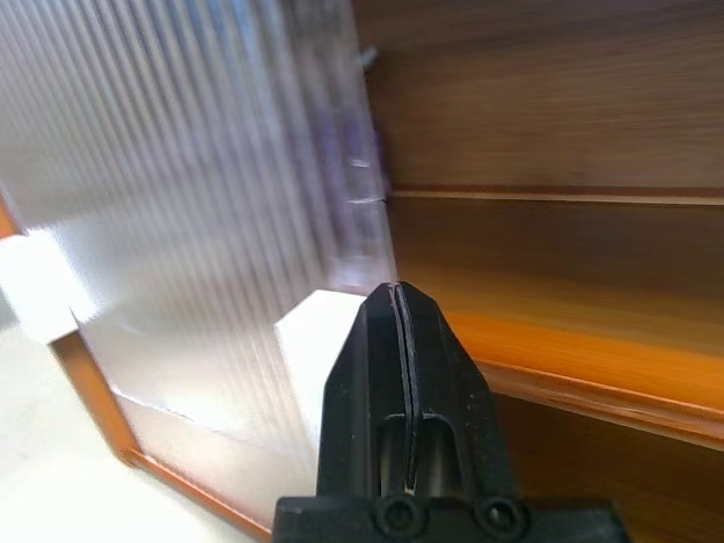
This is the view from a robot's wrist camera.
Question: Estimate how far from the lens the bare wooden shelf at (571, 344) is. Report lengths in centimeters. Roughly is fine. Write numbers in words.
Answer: thirty centimetres

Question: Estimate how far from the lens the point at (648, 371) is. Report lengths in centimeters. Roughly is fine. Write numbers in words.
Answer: twenty-eight centimetres

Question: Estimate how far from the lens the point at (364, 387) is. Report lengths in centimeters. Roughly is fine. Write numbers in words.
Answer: seven centimetres

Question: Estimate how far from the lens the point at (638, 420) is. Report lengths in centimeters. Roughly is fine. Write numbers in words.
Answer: twenty-seven centimetres

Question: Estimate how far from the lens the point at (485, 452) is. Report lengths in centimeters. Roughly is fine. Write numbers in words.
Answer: seven centimetres

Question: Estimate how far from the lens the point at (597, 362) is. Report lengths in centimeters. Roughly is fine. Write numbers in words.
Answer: twenty-nine centimetres

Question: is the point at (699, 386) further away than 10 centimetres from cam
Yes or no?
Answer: yes

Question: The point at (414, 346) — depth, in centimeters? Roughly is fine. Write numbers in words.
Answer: eight centimetres

